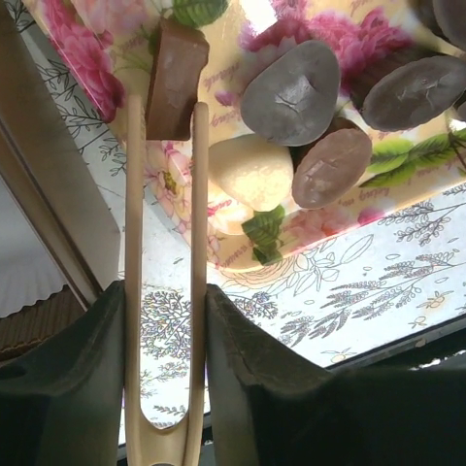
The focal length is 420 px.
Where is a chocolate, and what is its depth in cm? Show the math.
Pixel: (290, 96)
Endpoints: (271, 65), (323, 131)
Apparent size = sqrt((323 - 271)**2 + (131 - 65)**2) = 84 px
Actual size ~ 2.9 cm
Depth = focal length * actual size / apparent size = 420 * 2.9 / 84 = 14.5 cm
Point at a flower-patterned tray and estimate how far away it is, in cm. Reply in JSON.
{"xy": [430, 157], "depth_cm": 17.0}
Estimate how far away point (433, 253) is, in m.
0.210
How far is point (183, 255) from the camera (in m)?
0.203
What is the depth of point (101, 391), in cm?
9.0
